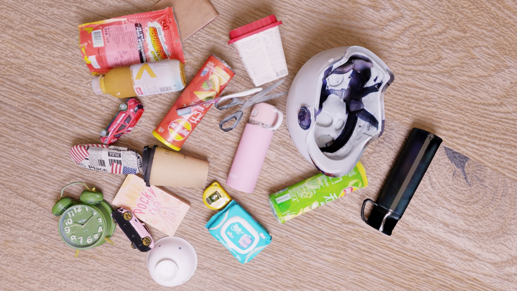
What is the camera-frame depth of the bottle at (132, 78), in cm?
78.6
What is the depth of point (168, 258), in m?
0.802
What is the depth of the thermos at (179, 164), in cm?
81.2
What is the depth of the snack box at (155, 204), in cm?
84.3
